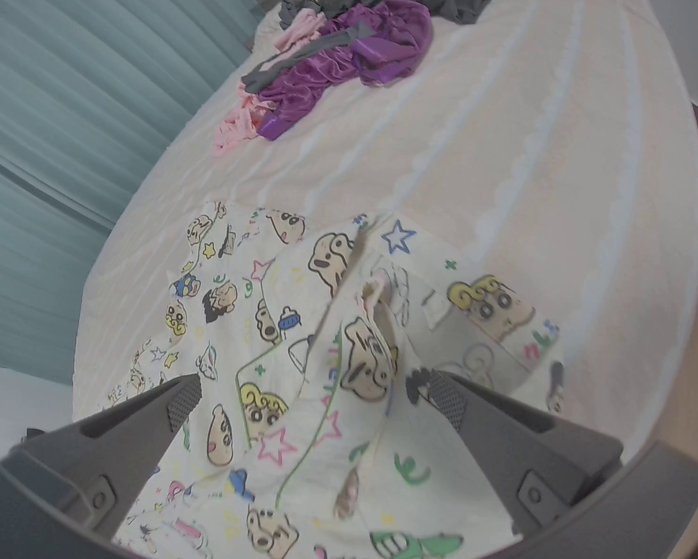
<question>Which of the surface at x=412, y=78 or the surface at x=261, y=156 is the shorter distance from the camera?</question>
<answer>The surface at x=412, y=78.</answer>
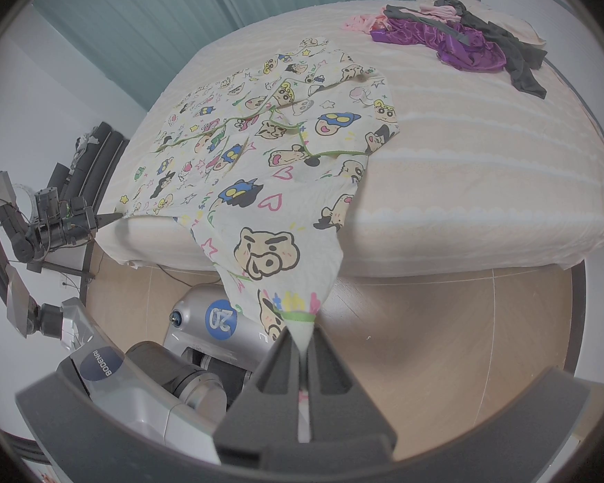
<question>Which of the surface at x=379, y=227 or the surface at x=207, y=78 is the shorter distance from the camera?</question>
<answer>The surface at x=379, y=227.</answer>
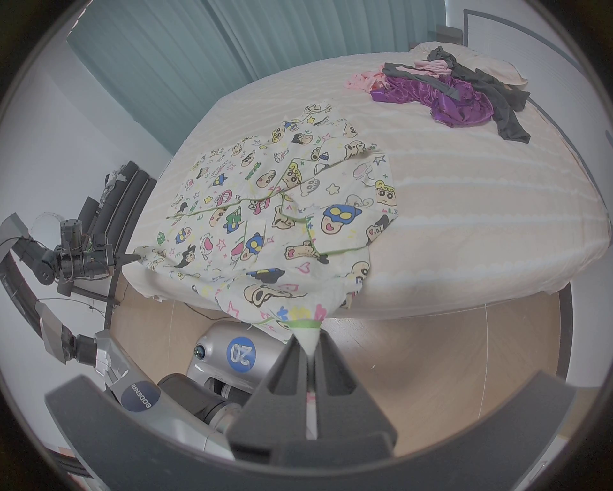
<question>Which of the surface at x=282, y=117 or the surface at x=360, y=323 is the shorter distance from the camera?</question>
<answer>The surface at x=282, y=117.</answer>
